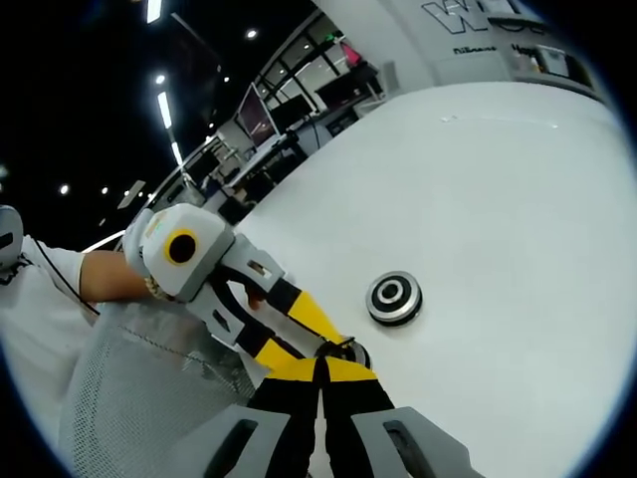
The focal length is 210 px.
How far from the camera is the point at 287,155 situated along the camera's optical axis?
2.619 meters

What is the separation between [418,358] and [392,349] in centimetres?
2.2

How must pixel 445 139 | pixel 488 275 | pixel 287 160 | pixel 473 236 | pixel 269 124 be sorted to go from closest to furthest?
pixel 488 275, pixel 473 236, pixel 445 139, pixel 269 124, pixel 287 160

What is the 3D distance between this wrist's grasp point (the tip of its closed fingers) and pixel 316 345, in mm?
53

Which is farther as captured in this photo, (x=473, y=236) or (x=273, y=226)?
(x=273, y=226)

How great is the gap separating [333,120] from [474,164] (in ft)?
6.781

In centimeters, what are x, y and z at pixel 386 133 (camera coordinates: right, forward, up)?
(16.4, 45.2, 29.9)

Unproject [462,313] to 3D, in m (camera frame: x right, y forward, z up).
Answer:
(0.100, 0.121, -0.043)

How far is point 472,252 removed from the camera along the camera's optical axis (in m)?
0.145

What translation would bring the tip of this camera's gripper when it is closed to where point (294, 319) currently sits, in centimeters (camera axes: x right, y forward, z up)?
(-2.3, 1.5, 1.6)

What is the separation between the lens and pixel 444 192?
209mm

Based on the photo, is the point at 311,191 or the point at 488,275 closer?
the point at 488,275

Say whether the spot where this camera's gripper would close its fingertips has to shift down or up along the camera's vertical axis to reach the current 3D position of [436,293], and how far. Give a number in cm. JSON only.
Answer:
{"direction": "up", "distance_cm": 3.0}

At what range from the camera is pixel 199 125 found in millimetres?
3624

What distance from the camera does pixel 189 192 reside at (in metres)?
4.496

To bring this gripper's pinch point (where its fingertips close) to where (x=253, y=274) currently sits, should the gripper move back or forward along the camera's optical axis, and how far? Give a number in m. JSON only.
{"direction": "forward", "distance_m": 0.033}

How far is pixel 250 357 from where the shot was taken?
0.673 ft

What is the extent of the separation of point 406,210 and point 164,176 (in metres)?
5.884

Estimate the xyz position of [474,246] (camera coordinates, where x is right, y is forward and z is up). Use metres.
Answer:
(0.131, 0.146, 0.005)

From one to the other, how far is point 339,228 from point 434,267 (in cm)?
14.5

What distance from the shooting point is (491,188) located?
169mm

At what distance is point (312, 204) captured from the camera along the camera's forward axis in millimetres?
380

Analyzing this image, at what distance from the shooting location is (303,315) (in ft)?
0.456

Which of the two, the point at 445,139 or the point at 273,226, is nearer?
the point at 445,139

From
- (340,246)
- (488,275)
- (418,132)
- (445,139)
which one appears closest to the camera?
(488,275)

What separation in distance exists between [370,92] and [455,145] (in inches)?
92.02

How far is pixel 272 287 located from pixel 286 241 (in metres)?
0.193
